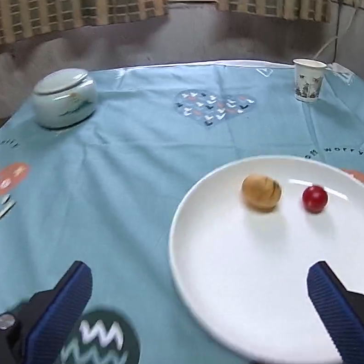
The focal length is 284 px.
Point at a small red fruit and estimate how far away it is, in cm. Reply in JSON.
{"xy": [314, 198], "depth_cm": 30.7}
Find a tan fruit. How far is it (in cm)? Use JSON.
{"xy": [261, 192], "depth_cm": 30.4}
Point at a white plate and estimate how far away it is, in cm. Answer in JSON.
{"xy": [290, 260], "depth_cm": 27.5}
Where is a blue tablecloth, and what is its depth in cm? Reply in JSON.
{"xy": [116, 177], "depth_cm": 38.0}
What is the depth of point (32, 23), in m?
0.890
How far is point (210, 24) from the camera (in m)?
1.044
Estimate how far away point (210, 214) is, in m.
0.311
